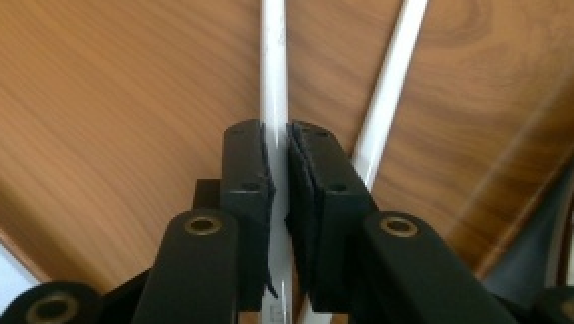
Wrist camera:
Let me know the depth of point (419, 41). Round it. Somewhere near 0.13 meters.
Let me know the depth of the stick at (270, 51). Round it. Somewhere near 0.12 meters.
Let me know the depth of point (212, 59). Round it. Somewhere near 0.12 meters.
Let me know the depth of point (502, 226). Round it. Somewhere near 0.12 meters.
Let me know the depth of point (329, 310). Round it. Somewhere near 0.08 meters.
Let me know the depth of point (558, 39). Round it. Somewhere near 0.13 meters.
